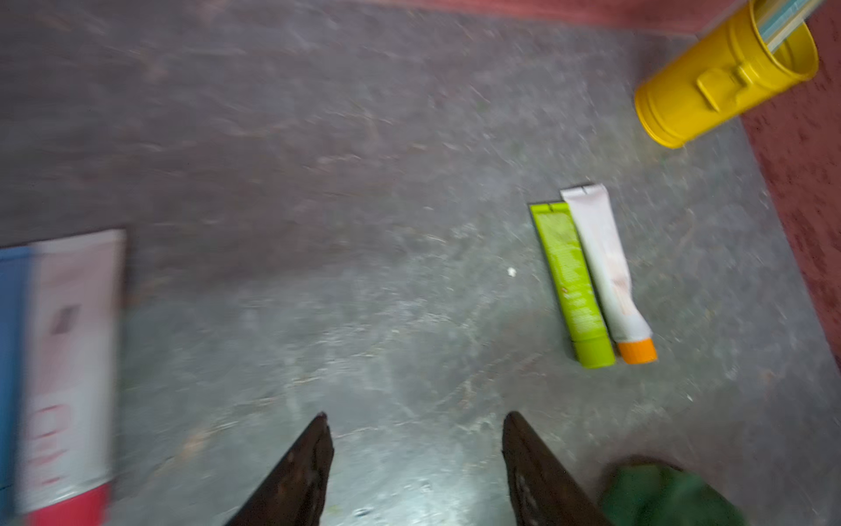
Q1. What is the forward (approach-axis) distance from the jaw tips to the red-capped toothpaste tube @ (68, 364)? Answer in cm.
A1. Close to 6.2 centimeters.

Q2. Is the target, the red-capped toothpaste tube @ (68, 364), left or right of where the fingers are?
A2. Left!

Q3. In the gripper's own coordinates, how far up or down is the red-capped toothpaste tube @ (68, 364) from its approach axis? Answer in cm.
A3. Move 3.6 centimeters down.

